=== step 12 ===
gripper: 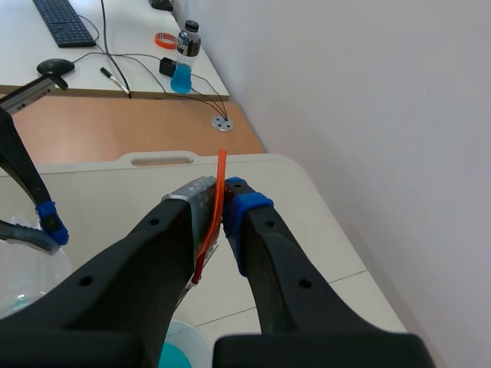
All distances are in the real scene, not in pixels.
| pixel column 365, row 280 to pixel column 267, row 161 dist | 0.267 metres |
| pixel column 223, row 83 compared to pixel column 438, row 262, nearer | pixel column 438, row 262 |
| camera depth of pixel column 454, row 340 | 0.519 metres |
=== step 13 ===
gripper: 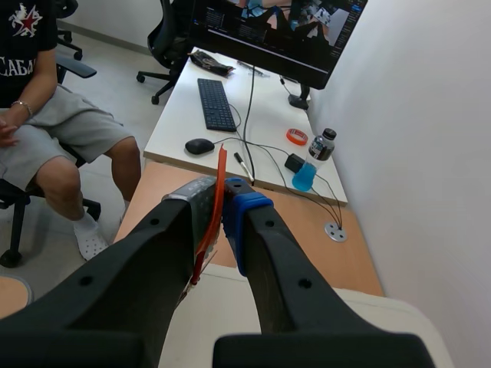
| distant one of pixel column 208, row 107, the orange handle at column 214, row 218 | pixel column 208, row 107 |
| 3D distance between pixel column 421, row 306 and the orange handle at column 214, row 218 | 0.745 metres |
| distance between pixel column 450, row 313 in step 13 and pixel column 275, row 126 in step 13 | 0.871 metres |
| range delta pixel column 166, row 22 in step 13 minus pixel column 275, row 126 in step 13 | 0.754 metres |
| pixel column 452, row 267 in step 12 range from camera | 0.512 metres |
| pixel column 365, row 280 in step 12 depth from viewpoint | 0.468 metres |
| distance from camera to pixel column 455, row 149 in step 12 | 0.491 metres |
